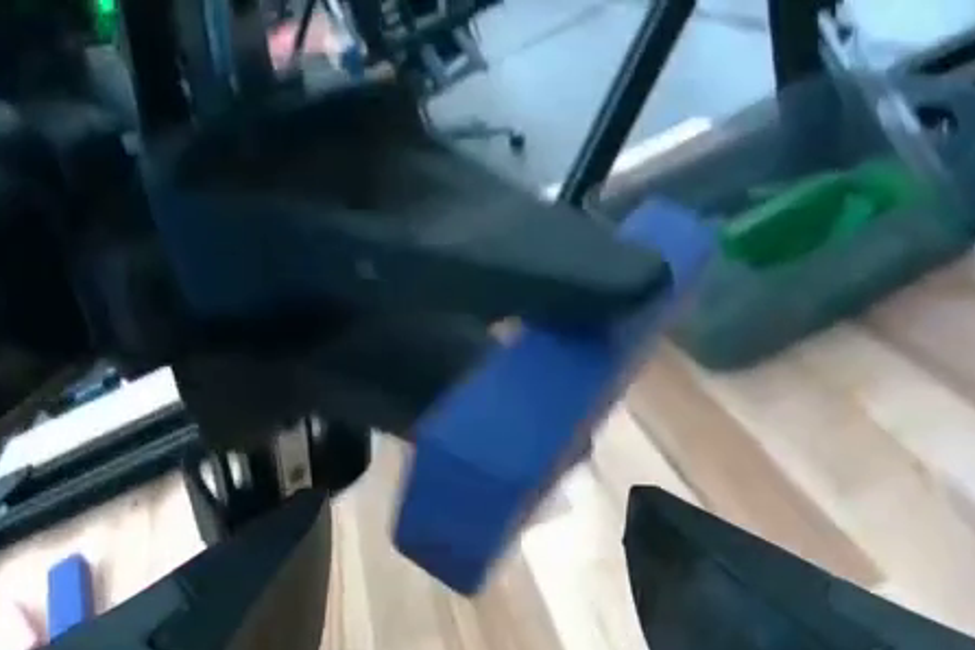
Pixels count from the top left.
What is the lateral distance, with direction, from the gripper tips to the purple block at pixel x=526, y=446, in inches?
Right: 0.1 in.
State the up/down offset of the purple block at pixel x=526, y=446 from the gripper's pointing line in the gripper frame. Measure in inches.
Up: 0.9 in.
